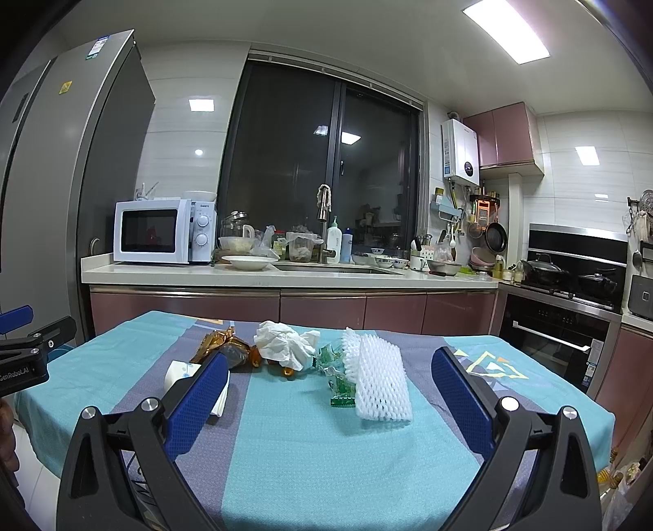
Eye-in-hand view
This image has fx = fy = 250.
the point at 375,114 or the point at 284,259 in front	the point at 284,259
the point at 207,345 or the point at 367,98 nearer camera	the point at 207,345
depth of the point at 484,108	4.9 ft
the point at 486,204 camera depth	6.1 ft
the point at 375,114 / the point at 486,204 distance	4.1 ft
depth of the point at 491,180	6.1 ft
